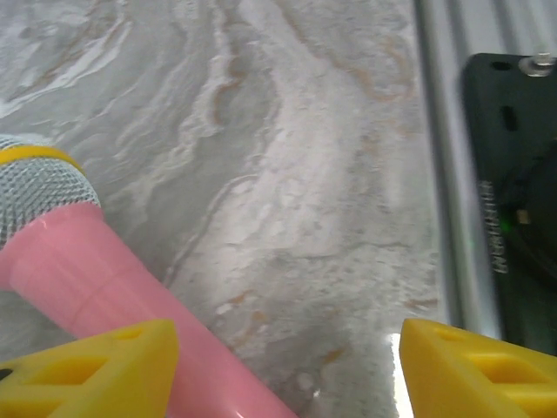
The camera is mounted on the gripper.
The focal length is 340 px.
<question>How much greater is the camera distance to the spot at (x=260, y=57) than to the spot at (x=346, y=161)? A rough figure will do.</question>
<answer>1 inch</answer>
